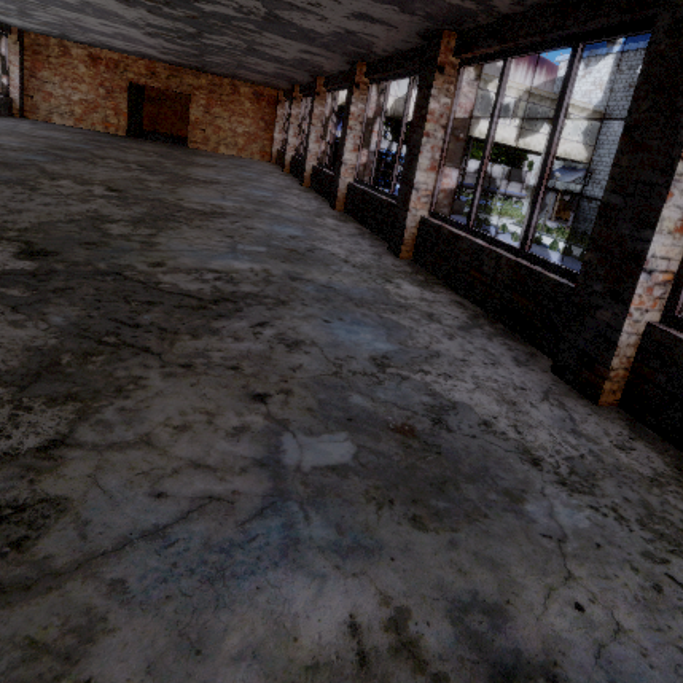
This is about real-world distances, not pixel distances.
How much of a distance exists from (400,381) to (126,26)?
13783 millimetres

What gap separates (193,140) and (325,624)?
966 inches

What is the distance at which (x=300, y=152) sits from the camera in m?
19.5

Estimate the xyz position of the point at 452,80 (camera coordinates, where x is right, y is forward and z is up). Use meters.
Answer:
(1.57, 6.78, 3.67)

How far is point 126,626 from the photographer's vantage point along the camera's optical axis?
5.55 feet

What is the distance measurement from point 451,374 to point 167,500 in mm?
2244

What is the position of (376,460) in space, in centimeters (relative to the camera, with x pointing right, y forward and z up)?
(19, 265, -60)

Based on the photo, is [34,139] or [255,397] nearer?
[255,397]

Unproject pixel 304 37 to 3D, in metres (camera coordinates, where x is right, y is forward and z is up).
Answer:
(-0.65, 9.27, 5.66)

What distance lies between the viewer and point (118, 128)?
73.8 ft

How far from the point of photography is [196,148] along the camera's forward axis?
76.3 feet

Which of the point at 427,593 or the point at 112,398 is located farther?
the point at 112,398

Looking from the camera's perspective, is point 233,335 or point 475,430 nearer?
point 475,430

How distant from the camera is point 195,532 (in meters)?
2.07

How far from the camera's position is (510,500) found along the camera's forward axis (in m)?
2.47

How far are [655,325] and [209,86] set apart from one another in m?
23.5

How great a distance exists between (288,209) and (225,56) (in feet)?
24.3

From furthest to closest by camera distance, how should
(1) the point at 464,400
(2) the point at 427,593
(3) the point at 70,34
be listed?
1. (3) the point at 70,34
2. (1) the point at 464,400
3. (2) the point at 427,593

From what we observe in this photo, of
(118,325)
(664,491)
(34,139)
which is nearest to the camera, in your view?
(664,491)

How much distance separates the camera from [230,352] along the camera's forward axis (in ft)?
11.9

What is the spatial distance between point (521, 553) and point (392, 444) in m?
0.88

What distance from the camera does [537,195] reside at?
491cm

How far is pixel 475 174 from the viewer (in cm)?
5284
